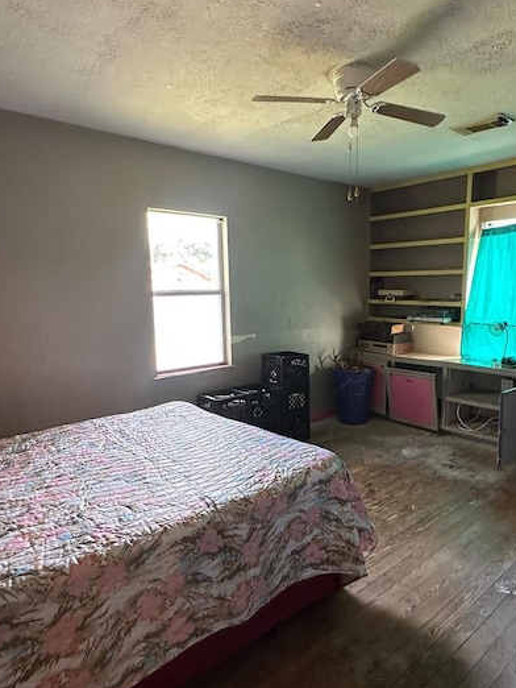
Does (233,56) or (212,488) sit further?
(233,56)

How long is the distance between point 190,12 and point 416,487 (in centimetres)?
316

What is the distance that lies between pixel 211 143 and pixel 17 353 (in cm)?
212

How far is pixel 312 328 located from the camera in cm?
485

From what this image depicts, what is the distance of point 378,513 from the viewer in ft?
9.47

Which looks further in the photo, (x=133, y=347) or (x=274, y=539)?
(x=133, y=347)

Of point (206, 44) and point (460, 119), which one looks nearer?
point (206, 44)

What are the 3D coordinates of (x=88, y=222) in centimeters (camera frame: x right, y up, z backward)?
(-120, 88, -339)

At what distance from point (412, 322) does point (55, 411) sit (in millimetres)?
3725

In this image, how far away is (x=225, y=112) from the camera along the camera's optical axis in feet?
9.68

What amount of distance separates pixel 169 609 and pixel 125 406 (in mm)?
2277

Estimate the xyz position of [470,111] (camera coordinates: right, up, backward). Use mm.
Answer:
(1412, 1524, -2817)

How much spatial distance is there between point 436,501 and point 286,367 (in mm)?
1839

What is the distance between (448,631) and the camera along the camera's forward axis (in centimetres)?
185

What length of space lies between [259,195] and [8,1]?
263 centimetres

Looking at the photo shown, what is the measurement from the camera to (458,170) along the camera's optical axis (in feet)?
14.4

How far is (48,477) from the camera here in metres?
2.10

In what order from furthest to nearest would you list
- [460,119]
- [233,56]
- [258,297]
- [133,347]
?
[258,297], [133,347], [460,119], [233,56]

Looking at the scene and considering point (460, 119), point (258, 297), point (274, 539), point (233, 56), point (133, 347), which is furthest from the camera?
point (258, 297)

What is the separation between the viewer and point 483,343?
425cm

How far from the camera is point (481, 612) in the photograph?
6.39ft

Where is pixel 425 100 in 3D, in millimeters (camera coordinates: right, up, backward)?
(1052, 1497, -2679)

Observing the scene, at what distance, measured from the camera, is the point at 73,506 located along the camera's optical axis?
179 centimetres
